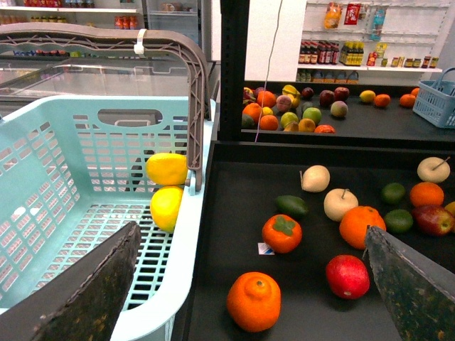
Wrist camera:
Which way should the end effector shift to line up with the lemon seen at x=165, y=202, left or right?
Left
Determine if the end effector, advanced 40 centimeters along its pointing direction, would still be short of the lemon seen at x=165, y=202. Reply YES or NO.
NO
